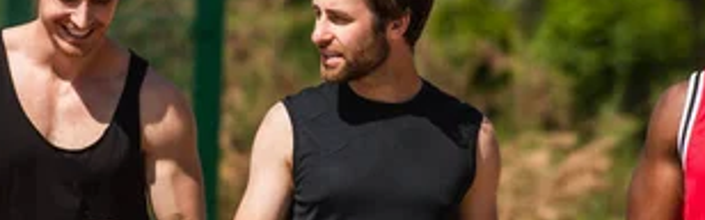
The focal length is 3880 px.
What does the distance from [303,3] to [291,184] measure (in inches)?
489

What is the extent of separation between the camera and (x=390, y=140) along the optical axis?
10.1m

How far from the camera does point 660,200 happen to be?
9873mm

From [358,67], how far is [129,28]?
18.9 feet

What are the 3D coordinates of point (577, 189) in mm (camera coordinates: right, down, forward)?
(1166, 408, 20077)

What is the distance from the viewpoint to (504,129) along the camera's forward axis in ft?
71.7

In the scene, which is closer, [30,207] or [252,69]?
[30,207]

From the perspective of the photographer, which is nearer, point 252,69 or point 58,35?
point 58,35

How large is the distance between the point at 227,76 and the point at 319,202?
9760mm

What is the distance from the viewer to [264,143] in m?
10.2

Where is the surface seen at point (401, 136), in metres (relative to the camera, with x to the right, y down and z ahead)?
(0.13, 0.07, 10.16)

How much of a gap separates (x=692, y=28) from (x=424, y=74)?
8.60 meters

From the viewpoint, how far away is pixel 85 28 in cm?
1009

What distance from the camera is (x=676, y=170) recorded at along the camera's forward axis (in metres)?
9.86

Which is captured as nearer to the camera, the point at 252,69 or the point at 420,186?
the point at 420,186

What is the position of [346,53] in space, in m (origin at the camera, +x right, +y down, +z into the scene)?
(-0.01, -0.14, 9.98)

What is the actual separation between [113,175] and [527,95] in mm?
11638

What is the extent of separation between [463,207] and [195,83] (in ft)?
17.9

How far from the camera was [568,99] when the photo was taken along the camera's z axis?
22923mm

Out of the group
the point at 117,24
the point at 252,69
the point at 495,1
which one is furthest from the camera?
the point at 495,1

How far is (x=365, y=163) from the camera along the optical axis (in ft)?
32.9

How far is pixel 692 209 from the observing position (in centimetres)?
979

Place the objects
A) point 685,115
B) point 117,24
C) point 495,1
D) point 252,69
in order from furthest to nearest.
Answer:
point 495,1
point 252,69
point 117,24
point 685,115
